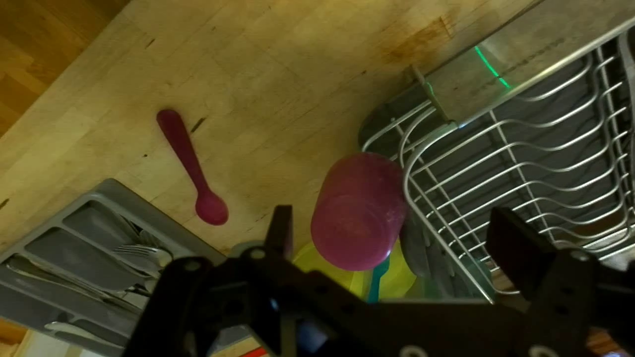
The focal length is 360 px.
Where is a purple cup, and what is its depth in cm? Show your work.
Pixel: (360, 206)
Edge pixels: (318, 197), (401, 225)
Apparent size = sqrt((401 - 318)^2 + (225 - 197)^2) = 88 px
Real size: about 6.3 cm
Distance from the camera = focal length * real size / apparent size = 360 * 6.3 / 88 = 25.8 cm
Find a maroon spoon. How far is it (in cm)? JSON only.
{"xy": [212, 212], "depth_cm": 41.9}
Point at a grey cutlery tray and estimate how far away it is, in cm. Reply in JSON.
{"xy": [69, 246], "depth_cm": 40.9}
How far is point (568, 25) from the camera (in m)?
0.229
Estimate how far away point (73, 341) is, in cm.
48.8
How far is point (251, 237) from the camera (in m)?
0.458
